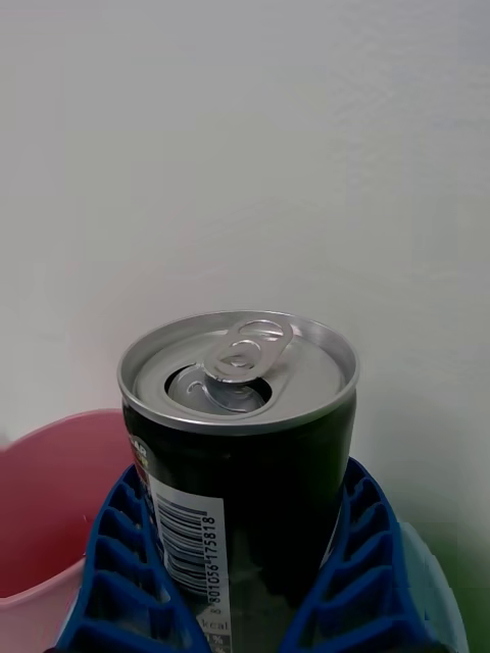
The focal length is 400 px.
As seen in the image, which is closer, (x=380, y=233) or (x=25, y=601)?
(x=380, y=233)

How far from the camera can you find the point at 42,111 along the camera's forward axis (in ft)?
0.82

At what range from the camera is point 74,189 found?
0.27 meters

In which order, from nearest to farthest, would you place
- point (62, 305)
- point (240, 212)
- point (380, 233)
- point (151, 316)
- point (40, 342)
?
point (380, 233), point (240, 212), point (151, 316), point (62, 305), point (40, 342)

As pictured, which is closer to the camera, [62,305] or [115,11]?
[115,11]

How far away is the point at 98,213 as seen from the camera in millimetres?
262

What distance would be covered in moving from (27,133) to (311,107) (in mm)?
211

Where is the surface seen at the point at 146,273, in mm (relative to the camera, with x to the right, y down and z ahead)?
(-61, -36, 261)

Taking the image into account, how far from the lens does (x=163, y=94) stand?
7.53 inches

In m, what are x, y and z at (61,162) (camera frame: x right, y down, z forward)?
(-0.117, -0.109, 0.260)

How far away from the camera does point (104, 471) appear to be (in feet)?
1.19

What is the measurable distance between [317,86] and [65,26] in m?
0.15

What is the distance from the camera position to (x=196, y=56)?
0.17 m

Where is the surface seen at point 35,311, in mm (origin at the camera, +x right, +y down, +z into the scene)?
(-202, -18, 392)

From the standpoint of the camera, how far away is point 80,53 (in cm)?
21.0

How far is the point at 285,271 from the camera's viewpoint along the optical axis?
7.73 inches

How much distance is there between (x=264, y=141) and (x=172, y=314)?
0.13 m

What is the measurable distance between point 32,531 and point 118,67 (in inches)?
13.94

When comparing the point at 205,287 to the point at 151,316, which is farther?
the point at 151,316

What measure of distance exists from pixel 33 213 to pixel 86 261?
2.52 inches

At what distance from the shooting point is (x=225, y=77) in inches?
6.67

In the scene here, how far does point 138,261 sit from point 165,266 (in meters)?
0.03

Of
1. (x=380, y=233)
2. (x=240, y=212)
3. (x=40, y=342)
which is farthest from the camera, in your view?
(x=40, y=342)
